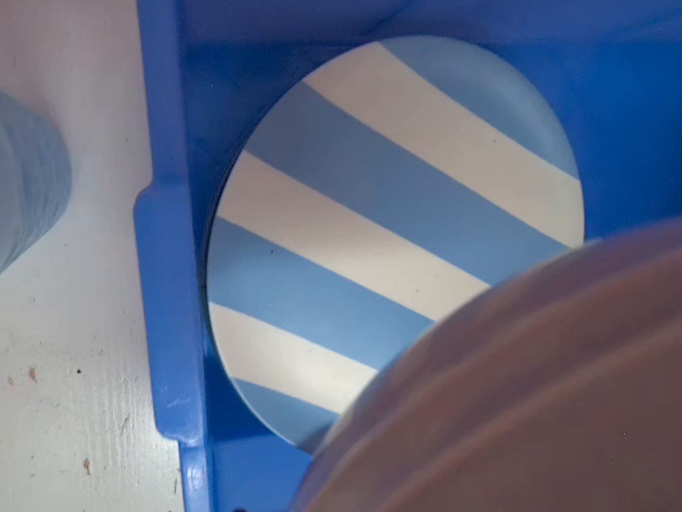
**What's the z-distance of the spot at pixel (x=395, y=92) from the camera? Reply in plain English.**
Around 21.9 cm.

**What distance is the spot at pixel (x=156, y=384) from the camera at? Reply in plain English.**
Depth: 15.3 cm.

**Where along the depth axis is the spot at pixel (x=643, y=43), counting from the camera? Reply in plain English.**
Somewhere near 32.0 cm.

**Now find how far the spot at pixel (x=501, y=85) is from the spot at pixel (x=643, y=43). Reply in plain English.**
About 14.1 cm apart.

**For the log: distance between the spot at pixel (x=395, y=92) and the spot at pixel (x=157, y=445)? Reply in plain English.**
Estimated: 22.9 cm.

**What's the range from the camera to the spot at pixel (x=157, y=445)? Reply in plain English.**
25.5 cm.

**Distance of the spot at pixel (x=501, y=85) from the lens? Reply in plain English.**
23.6 cm from the camera.

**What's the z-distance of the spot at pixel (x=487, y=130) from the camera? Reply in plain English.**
It's roughly 24.2 cm from the lens.

